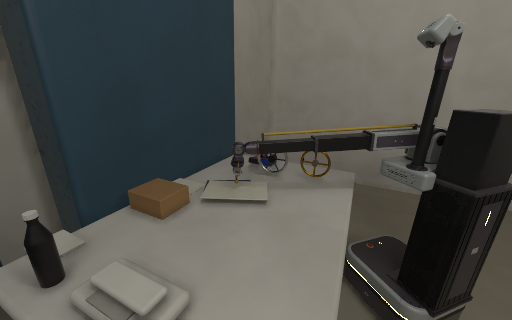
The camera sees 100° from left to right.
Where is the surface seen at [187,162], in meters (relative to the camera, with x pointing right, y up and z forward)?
(-0.483, -0.018, 1.525)

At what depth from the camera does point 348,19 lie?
8.906 ft

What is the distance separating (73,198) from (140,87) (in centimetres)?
60.7

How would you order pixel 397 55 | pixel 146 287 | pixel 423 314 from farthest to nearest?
pixel 397 55
pixel 423 314
pixel 146 287

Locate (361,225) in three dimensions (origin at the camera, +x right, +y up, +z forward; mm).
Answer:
(1082, -672, 2218)

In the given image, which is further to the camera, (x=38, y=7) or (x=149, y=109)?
(x=149, y=109)

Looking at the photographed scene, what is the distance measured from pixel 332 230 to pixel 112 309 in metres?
0.791

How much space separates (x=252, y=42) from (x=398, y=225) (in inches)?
105.37

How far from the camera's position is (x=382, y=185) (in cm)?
307.0

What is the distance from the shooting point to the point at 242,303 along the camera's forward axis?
605 mm

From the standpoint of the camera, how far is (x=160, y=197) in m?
0.972

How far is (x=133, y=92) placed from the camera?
109.3cm

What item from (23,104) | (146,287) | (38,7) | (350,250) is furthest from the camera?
(350,250)

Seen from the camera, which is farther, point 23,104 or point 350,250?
point 350,250

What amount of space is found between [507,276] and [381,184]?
153.9 cm

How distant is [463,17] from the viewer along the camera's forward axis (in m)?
2.277

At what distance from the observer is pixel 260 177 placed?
147.0 centimetres

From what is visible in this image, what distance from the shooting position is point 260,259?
2.503 ft

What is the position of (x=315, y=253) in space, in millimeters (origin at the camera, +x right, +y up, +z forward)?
(219, -344, 796)

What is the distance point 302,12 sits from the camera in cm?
291.5

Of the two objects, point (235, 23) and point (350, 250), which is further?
point (235, 23)

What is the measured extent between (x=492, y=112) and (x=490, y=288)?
148.1cm

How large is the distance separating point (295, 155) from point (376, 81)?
1.497 m
